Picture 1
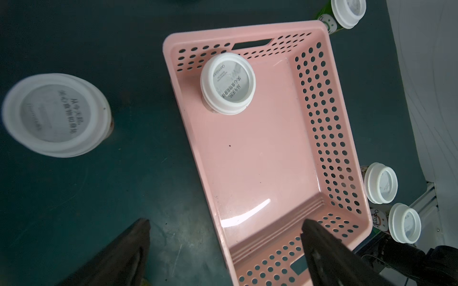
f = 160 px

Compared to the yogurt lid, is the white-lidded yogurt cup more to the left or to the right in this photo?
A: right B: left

A

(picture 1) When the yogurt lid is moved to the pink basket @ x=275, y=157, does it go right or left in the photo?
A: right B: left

A

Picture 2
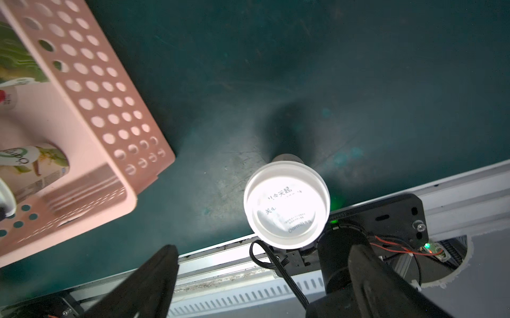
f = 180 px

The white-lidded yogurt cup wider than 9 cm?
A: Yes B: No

B

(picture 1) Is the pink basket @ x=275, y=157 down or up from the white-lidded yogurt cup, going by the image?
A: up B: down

B

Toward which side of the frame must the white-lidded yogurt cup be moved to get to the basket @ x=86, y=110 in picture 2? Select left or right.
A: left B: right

A

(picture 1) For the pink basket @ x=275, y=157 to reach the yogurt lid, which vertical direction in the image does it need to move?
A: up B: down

A

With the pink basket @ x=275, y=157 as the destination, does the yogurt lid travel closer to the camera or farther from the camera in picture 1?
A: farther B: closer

A

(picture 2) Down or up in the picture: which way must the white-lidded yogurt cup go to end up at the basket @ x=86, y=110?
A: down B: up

B

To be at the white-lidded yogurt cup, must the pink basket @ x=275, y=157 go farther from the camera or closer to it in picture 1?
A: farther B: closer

B

